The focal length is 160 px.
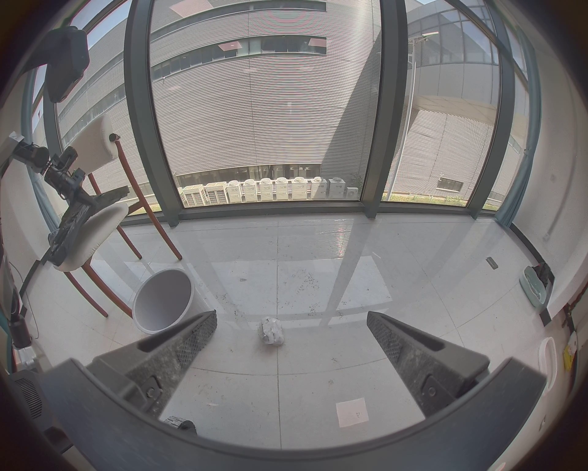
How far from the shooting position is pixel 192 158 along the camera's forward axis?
2.975 ft

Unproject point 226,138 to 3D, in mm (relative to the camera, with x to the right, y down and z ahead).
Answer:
(-415, -612, 858)

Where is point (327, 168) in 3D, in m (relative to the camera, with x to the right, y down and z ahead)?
(0.237, -0.462, 1.022)

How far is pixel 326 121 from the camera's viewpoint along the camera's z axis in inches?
32.64

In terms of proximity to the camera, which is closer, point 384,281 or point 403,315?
point 403,315

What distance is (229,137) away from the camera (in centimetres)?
85.5

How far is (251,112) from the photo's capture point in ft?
2.548

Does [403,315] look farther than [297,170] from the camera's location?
No

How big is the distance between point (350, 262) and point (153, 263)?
1134mm

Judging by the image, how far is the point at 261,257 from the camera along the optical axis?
32.38 inches

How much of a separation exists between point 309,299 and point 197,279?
549mm

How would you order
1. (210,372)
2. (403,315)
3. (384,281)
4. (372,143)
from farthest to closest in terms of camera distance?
(372,143)
(384,281)
(403,315)
(210,372)

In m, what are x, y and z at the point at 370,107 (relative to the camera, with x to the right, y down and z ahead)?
(0.488, -0.806, 0.762)

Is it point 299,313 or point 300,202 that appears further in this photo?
point 300,202

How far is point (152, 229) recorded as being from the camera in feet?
3.312

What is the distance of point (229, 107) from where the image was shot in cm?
74.1

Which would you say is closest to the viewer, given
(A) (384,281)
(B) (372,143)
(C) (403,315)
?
(C) (403,315)

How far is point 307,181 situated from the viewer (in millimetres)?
1080

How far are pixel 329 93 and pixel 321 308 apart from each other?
44.56 inches

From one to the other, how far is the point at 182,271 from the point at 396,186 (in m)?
1.456

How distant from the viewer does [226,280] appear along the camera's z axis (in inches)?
27.99

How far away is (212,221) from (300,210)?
64.3 cm

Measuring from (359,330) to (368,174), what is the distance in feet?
3.194
